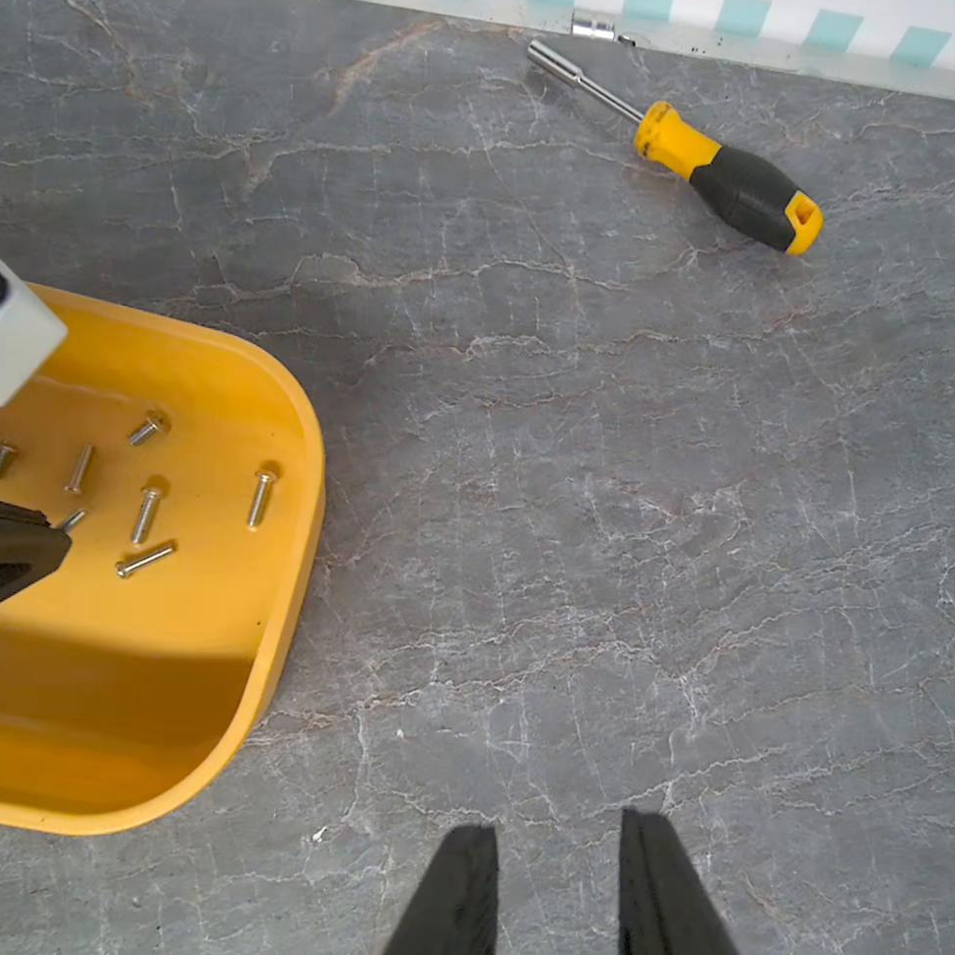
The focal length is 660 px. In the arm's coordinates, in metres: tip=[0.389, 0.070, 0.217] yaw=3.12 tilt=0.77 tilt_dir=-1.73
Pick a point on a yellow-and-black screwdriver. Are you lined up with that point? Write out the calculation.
Yellow-and-black screwdriver: pixel (727, 178)
Where the gripper would land, going straight down: (498, 766)
Gap right in the picture ≈ 0.110 m
Gap up in the picture ≈ 0.277 m
Picture right, in the arm's axes = (cos(yaw), sin(yaw)) = (cos(3.12), sin(3.12)) = (-1.000, 0.022)
Picture up, in the arm's axes = (-sin(yaw), cos(yaw)) = (-0.022, -1.000)
Move = gap right · picture right + gap up · picture up = 0.110 · (-1.000, 0.022) + 0.277 · (-0.022, -1.000) = (-0.116, -0.275) m
New position = tip + move = (0.389, 0.070) + (-0.116, -0.275) = (0.273, -0.205) m
Length of the move = √((-0.116)² + (-0.275)²) = 0.298 m
Lined up (within 0.02 m)? 0.298 ≥ 0.02, so no
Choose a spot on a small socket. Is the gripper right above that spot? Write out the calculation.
Small socket: pixel (594, 26)
Where the gripper would land, going straight down: (498, 766)
Gap right in the picture ≈ 0.043 m
Gap up in the picture ≈ 0.392 m
Picture right, in the arm's axes = (cos(yaw), sin(yaw)) = (cos(3.12), sin(3.12)) = (-1.000, 0.022)
Picture up, in the arm's axes = (-sin(yaw), cos(yaw)) = (-0.022, -1.000)
Move = gap right · picture right + gap up · picture up = 0.043 · (-1.000, 0.022) + 0.392 · (-0.022, -1.000) = (-0.052, -0.391) m
New position = tip + move = (0.389, 0.070) + (-0.052, -0.391) = (0.337, -0.321) m
Length of the move = √((-0.052)² + (-0.391)²) = 0.394 m
Lined up (within 0.02 m)? 0.394 ≥ 0.02, so no
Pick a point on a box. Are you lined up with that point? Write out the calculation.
Box: pixel (89, 683)
Where the gripper would land, going straight down: (498, 766)
Gap right in the picture ≈ -0.173 m
Gap up in the picture ≈ 0.030 m
Picture right, in the arm's axes = (cos(yaw), sin(yaw)) = (cos(3.12), sin(3.12)) = (-1.000, 0.022)
Picture up, in the arm's axes = (-sin(yaw), cos(yaw)) = (-0.022, -1.000)
Move = gap right · picture right + gap up · picture up = -0.173 · (-1.000, 0.022) + 0.030 · (-0.022, -1.000) = (0.172, -0.034) m
New position = tip + move = (0.389, 0.070) + (0.172, -0.034) = (0.561, 0.036) m
Length of the move = √(0.172² + (-0.034)²) = 0.175 m
Lined up (within 0.02 m)? 0.175 ≥ 0.02, so no
